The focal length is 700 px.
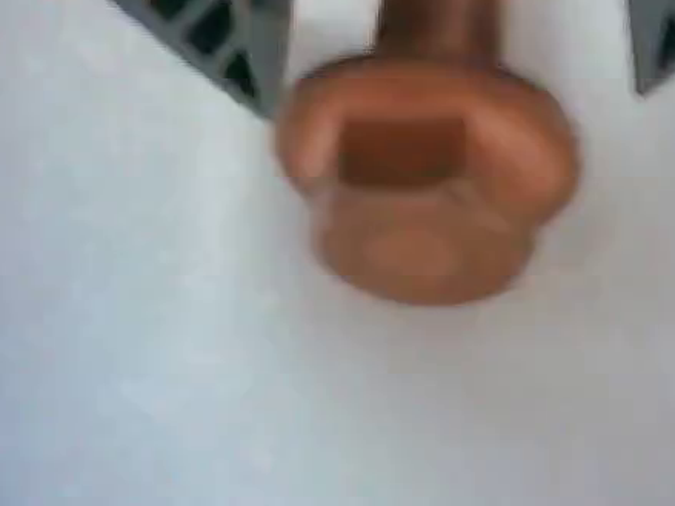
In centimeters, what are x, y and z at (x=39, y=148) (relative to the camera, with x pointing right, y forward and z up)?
(-4.5, 10.7, 1.6)

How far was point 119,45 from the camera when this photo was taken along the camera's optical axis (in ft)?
0.316

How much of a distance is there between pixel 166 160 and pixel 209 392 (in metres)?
0.050

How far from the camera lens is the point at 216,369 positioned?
13.3 centimetres

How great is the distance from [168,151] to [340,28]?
0.107ft

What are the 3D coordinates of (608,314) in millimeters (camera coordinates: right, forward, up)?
(46, 119, -11)

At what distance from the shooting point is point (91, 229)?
4.56 inches

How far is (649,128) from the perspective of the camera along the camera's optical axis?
99 millimetres

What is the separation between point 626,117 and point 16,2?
8.5 cm

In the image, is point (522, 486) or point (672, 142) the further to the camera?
point (522, 486)

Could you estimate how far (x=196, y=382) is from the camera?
5.31 inches

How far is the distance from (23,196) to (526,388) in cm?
9.3

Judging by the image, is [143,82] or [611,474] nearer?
[143,82]

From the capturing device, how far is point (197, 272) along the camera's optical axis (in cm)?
12.0

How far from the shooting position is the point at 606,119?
0.098 meters

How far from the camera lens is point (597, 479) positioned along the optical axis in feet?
0.472
